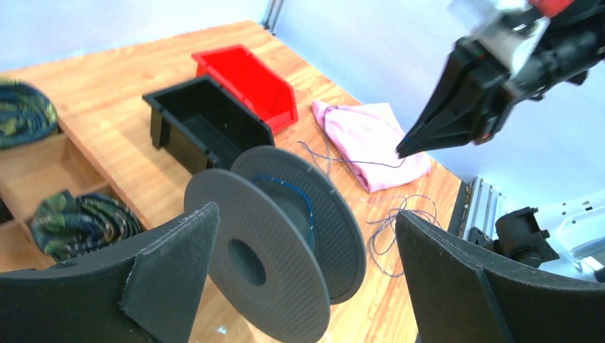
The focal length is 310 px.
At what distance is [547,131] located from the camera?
0.697 meters

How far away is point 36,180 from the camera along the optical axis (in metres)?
0.364

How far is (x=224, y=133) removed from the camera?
532 mm

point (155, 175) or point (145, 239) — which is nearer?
point (145, 239)

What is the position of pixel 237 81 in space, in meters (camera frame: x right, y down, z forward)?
(-0.143, -0.189, 0.628)

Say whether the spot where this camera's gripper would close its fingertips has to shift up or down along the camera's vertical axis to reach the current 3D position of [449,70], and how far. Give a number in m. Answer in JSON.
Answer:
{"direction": "up", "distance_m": 0.118}

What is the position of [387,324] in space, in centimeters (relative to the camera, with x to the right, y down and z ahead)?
(11.5, 21.5, 44.2)

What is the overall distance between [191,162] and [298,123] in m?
0.270

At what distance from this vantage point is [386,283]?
0.485m

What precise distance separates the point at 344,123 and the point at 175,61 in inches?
14.37

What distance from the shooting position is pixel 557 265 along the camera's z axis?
48.9cm

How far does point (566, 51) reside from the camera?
0.272m

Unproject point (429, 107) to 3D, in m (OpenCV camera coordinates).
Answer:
(0.127, -0.070, 0.323)

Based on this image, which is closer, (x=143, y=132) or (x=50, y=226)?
(x=50, y=226)

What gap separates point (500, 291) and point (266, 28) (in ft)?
3.137

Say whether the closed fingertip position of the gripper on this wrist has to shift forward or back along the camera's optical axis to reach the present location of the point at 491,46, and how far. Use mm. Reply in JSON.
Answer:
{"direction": "forward", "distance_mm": 112}

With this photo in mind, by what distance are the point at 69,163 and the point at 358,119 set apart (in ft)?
1.731

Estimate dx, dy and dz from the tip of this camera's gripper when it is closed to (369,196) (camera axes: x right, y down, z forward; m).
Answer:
(0.120, 0.024, 0.446)

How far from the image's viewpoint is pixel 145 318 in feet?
0.278

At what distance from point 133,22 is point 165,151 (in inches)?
11.01

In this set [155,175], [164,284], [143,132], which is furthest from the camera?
[143,132]

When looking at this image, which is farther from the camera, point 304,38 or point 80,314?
point 304,38

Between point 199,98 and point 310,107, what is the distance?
270 millimetres

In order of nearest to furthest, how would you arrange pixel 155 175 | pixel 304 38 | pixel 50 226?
pixel 50 226, pixel 155 175, pixel 304 38

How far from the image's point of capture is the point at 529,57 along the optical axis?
272 millimetres

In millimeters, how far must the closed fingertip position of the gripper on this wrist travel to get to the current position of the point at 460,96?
222

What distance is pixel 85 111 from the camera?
45.4cm
